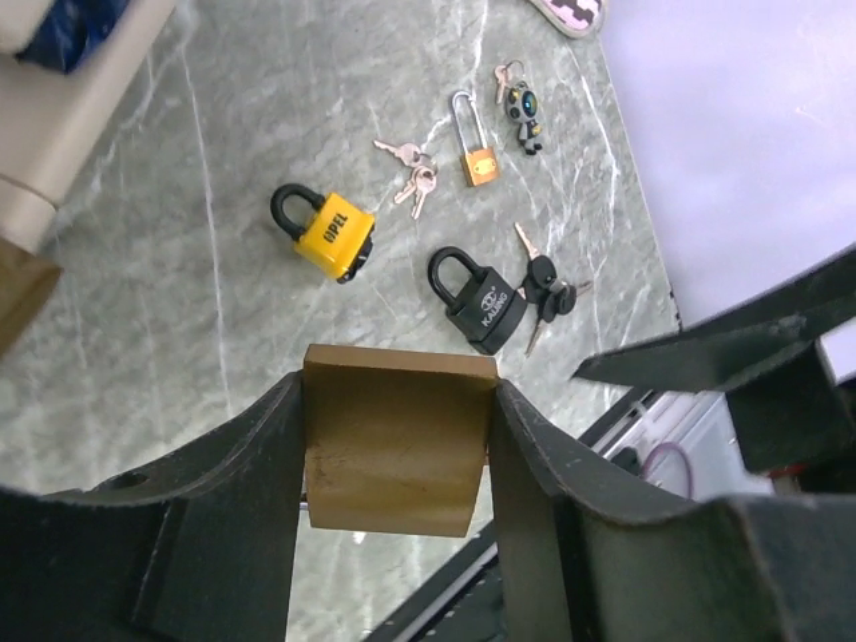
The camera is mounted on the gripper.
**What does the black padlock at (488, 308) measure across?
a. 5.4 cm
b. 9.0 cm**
a.

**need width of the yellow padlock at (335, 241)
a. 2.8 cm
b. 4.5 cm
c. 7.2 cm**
b.

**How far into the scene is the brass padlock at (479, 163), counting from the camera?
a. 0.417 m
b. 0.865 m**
a.

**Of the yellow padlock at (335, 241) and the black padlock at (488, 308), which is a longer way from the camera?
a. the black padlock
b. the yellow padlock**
a.

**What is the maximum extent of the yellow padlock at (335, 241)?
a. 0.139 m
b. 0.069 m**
b.

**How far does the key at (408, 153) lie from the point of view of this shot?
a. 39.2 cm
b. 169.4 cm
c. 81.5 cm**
a.

